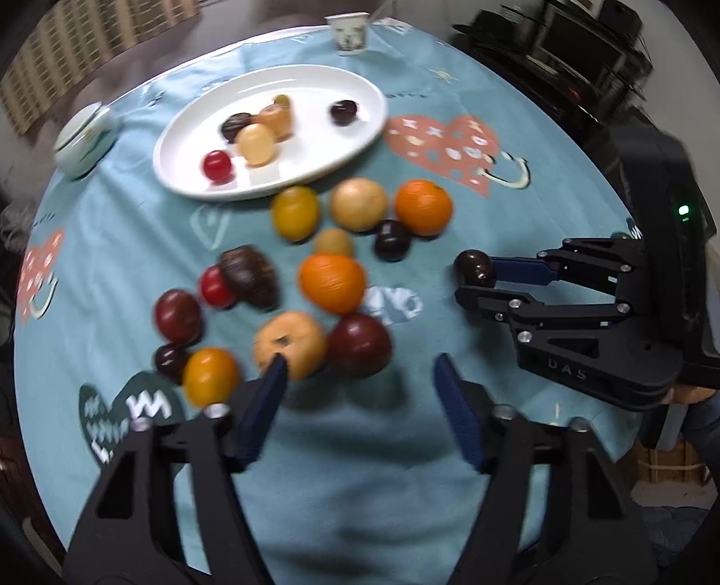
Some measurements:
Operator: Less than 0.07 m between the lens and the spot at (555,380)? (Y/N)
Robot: N
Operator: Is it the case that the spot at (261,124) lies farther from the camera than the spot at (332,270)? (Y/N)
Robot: Y
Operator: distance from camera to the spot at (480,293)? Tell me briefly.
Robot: I'd say 0.159 m.
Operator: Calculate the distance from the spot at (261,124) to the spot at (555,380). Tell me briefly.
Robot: My estimate is 0.287 m.
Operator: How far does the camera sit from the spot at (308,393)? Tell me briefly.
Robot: Around 0.167 m.
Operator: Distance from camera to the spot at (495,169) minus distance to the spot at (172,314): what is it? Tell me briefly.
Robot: About 0.107 m further away.
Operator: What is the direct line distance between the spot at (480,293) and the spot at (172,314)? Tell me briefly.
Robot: Best guess: 0.200 m.
